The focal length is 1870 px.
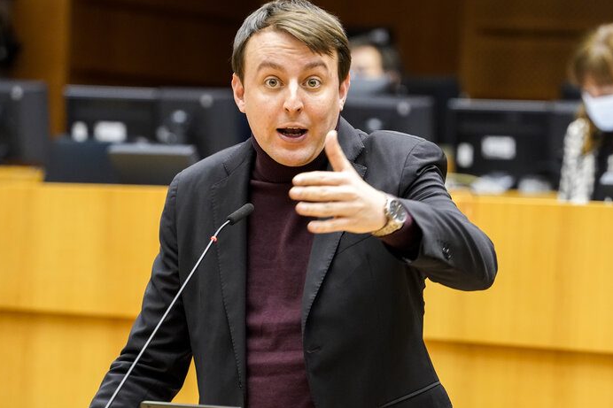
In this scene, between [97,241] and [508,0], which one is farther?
[508,0]

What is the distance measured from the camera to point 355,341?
2.98 m

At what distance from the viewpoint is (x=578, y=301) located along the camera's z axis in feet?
16.6

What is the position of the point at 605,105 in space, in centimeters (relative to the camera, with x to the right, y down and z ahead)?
(108, -36, 676)

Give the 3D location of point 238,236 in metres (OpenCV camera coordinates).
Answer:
(-0.11, 0.06, 3.15)

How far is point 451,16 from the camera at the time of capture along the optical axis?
53.6 ft

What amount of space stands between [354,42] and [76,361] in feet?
14.7

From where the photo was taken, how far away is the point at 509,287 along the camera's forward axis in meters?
5.18

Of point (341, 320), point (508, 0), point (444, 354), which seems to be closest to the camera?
point (341, 320)

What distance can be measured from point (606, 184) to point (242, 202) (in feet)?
8.51

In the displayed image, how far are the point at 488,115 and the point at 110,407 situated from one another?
5.89 meters

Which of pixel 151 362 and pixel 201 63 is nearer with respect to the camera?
pixel 151 362

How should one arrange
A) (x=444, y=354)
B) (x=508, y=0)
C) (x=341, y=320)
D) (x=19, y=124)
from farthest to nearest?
(x=508, y=0)
(x=19, y=124)
(x=444, y=354)
(x=341, y=320)

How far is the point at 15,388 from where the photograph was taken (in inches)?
234

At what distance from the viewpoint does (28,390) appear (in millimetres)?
5922

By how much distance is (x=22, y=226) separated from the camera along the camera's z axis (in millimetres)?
5959

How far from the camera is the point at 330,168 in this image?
3.21 m

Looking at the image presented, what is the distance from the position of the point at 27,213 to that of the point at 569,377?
1.88 metres

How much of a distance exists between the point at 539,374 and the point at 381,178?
7.28 feet

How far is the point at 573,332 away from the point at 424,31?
11685 mm

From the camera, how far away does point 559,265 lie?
5.10m

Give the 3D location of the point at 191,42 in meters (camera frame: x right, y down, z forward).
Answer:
(-1.00, -1.41, 16.34)
